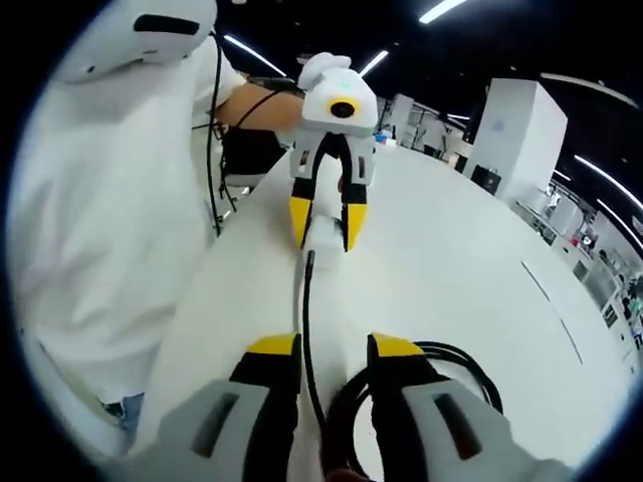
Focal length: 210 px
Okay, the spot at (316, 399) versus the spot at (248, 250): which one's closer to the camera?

That would be the spot at (316, 399).

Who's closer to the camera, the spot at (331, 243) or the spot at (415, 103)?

Pretty sure it's the spot at (331, 243).

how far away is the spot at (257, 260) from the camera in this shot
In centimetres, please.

Maybe 19.9 cm.

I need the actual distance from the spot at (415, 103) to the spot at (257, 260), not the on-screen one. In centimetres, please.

Close to 630.1 cm.

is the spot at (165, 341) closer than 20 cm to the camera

Yes.

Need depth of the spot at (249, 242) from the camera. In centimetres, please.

The spot at (249, 242) sits about 21.8 cm away.

